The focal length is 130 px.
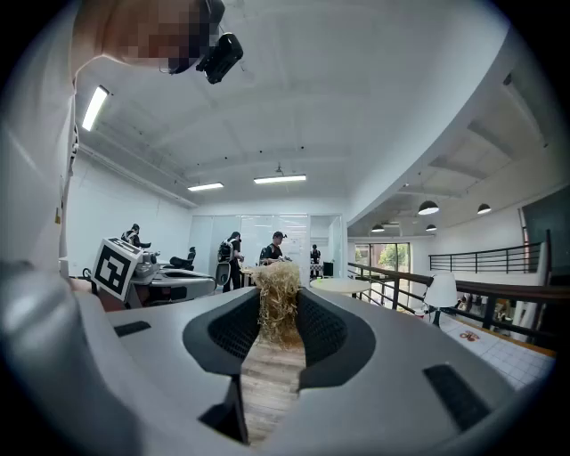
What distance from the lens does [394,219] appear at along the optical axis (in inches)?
199.32

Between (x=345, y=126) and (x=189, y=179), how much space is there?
5.044 m

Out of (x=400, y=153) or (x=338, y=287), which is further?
(x=338, y=287)

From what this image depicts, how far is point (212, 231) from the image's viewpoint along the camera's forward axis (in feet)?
14.354

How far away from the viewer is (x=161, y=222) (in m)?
3.554

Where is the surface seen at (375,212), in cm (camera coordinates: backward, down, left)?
(-547.4, -52.1, -430.7)

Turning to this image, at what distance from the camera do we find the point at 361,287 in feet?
5.578

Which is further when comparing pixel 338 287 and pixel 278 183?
pixel 278 183

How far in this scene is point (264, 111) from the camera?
84.34 inches

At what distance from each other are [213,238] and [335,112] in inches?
190.53

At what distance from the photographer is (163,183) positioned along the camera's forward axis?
3301 mm

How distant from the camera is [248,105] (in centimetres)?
199.0

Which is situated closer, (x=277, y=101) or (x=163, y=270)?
(x=163, y=270)

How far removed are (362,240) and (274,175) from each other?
4.880m

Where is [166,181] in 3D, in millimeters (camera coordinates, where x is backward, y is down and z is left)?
(-3431, -1363, 3691)

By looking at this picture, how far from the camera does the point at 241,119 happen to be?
2302 millimetres

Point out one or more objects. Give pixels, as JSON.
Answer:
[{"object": "brush", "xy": [279, 297]}]

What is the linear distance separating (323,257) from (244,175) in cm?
377.9
